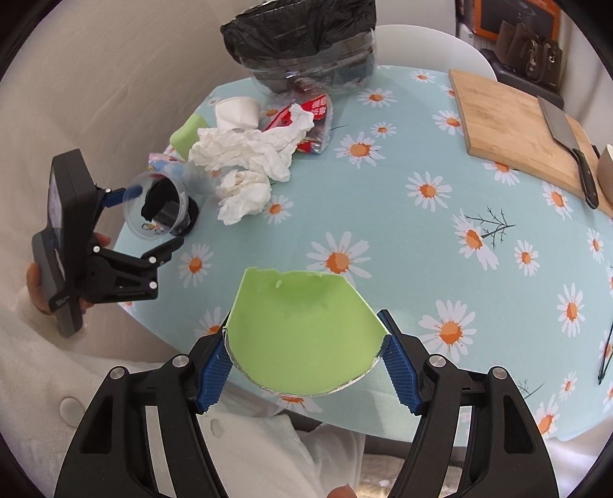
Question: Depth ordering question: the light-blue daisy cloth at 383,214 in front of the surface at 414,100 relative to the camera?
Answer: yes

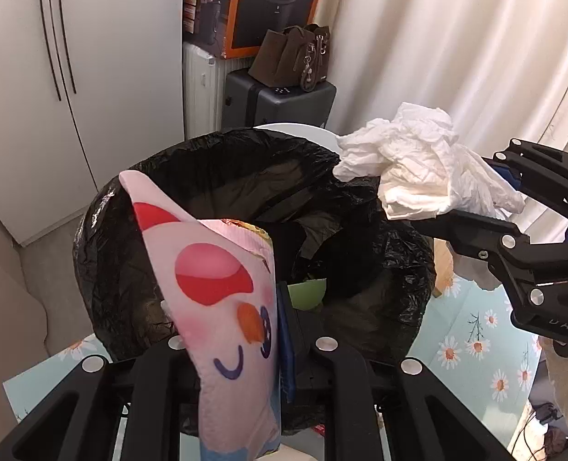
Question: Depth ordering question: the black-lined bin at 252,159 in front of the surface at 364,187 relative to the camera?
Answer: no

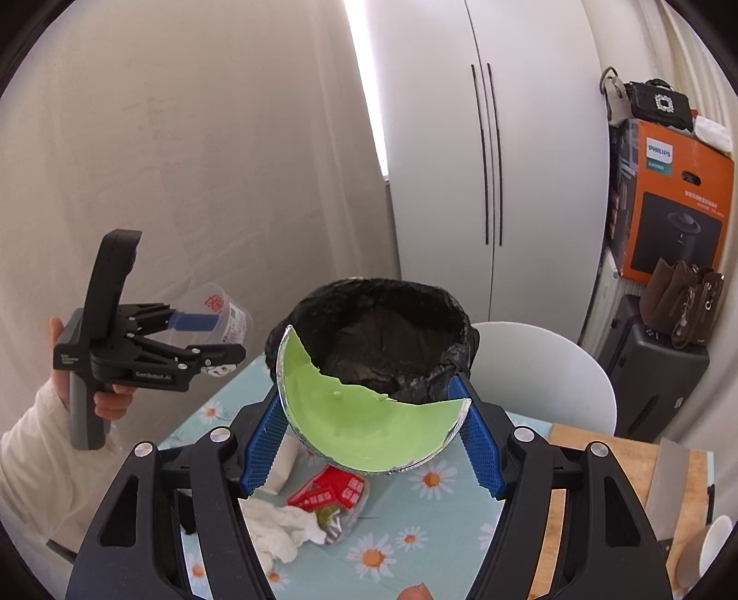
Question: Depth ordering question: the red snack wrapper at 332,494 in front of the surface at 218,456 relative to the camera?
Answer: no

